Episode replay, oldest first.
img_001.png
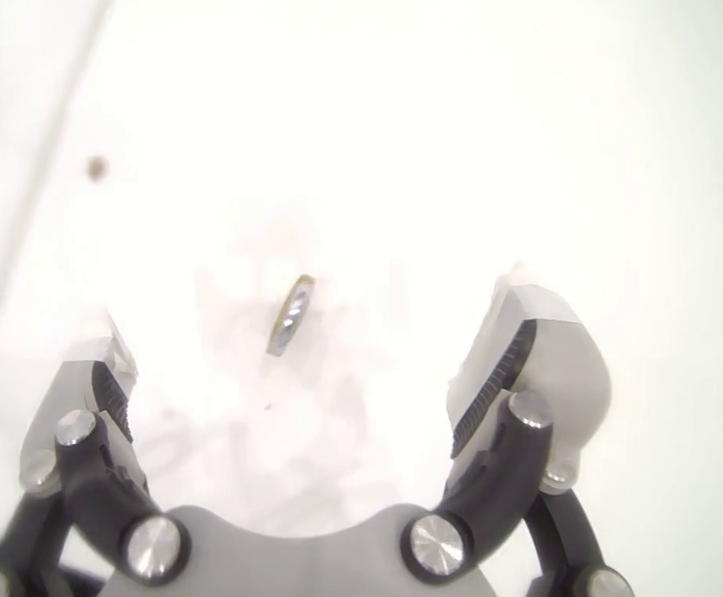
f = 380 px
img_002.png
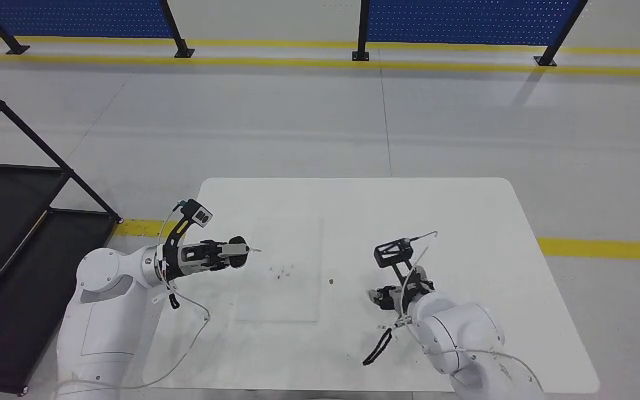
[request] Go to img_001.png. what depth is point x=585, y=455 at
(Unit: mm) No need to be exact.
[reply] Depth: 256 mm.
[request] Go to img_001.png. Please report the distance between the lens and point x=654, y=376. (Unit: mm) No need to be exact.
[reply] Estimated at 261 mm.
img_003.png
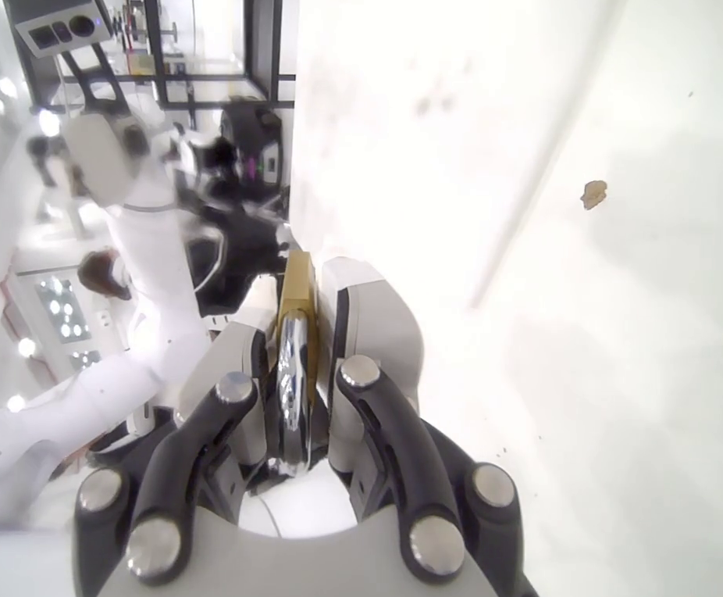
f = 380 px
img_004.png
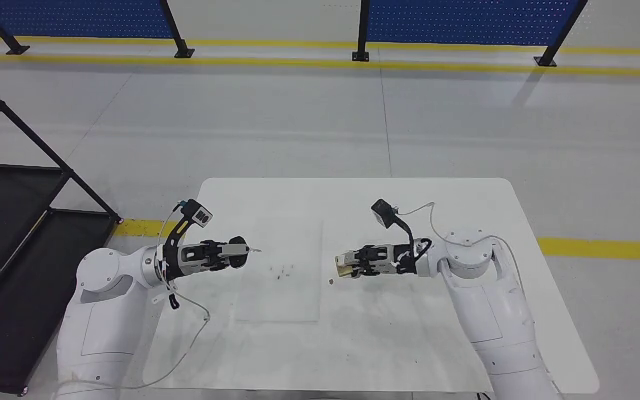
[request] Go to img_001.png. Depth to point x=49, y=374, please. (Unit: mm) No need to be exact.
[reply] It's 199 mm away.
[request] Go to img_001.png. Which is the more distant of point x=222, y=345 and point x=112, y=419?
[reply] Farther: point x=222, y=345
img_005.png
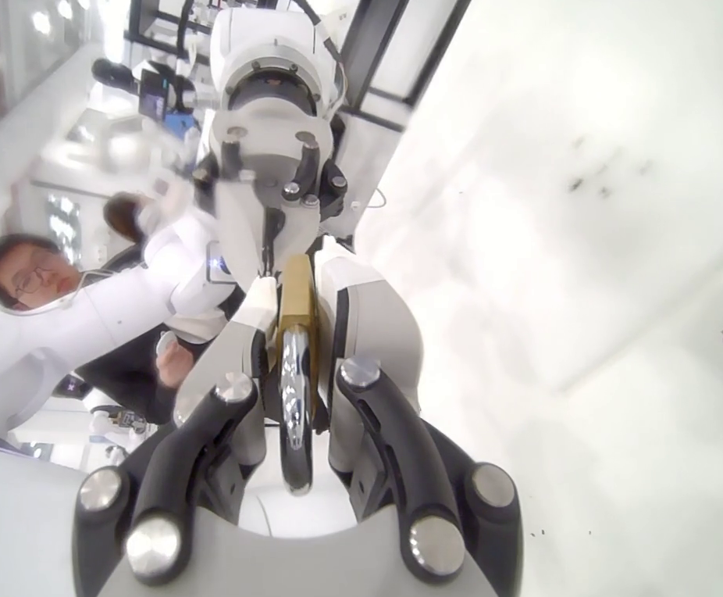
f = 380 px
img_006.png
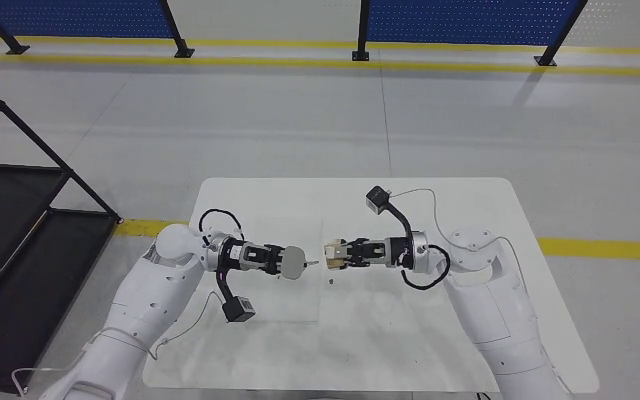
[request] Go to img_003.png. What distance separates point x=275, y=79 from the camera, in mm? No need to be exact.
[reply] Its depth is about 1144 mm.
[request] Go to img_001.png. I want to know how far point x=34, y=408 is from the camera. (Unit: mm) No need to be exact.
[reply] The camera is 198 mm from point x=34, y=408.
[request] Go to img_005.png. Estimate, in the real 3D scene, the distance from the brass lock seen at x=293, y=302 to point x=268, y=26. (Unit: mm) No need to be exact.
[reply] ~258 mm
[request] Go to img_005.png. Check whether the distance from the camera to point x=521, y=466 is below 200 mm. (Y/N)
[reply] N
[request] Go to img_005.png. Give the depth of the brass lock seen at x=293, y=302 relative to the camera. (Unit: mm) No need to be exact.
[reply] Approximately 103 mm.
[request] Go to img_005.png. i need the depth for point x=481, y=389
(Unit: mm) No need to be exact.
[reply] Looks like 349 mm.
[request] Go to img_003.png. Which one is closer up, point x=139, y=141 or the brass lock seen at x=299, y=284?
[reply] The brass lock seen at x=299, y=284, it seems.
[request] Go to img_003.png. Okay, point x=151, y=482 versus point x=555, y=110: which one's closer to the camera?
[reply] It's point x=151, y=482.
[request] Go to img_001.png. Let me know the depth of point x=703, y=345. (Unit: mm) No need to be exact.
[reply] Maybe 266 mm.
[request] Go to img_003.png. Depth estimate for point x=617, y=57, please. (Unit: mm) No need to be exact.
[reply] I'd say 168 mm.
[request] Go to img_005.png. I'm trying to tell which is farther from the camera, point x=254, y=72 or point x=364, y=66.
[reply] Point x=364, y=66, I'd say.
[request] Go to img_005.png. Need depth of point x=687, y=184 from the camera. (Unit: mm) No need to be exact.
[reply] Approximately 230 mm.
